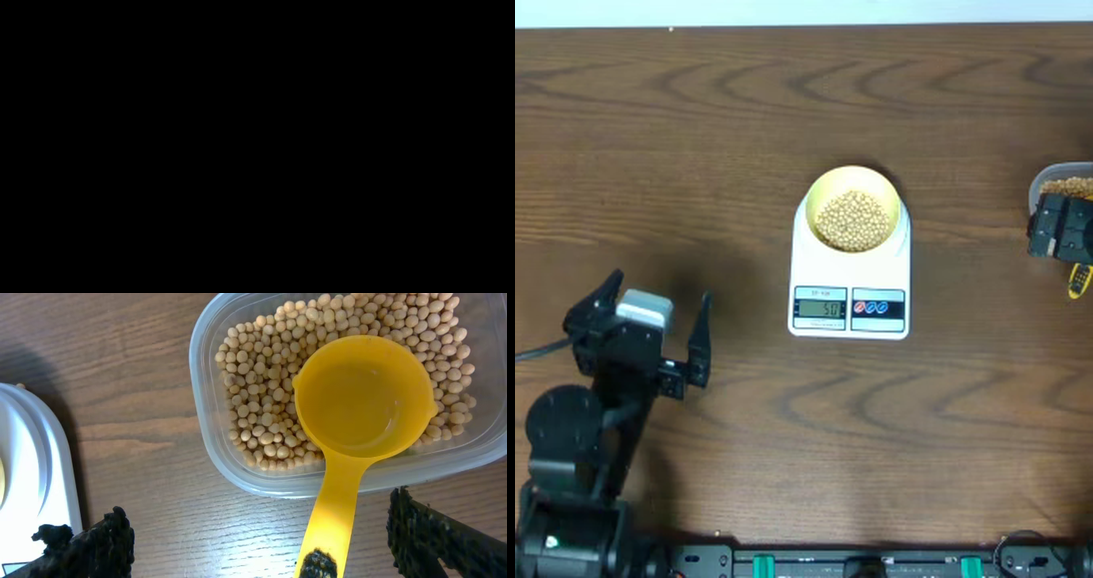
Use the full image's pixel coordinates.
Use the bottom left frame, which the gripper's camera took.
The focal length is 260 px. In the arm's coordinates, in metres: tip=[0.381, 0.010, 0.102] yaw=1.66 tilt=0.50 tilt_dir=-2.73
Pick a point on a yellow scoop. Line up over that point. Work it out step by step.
Yellow scoop: pixel (360, 412)
Going straight down, the gripper lands at: (265, 501)
Error right in the image ~ 0.054 m
Error up in the image ~ 0.050 m
Image right, in the arm's axes = (cos(yaw), sin(yaw)) = (cos(1.66), sin(1.66)) = (-0.089, 0.996)
Image up, in the arm's axes = (-sin(yaw), cos(yaw)) = (-0.996, -0.089)
Move = error right * image right + error up * image up = 0.054 * (-0.089, 0.996) + 0.050 * (-0.996, -0.089) = (-0.055, 0.049) m
Goal = tip + move = (0.381, 0.010) + (-0.055, 0.049) = (0.326, 0.059) m
Length of the move = sqrt((-0.055)**2 + 0.049**2) = 0.074 m
Lined up before the move (within 0.02 m)? 0.074 >= 0.02, so no
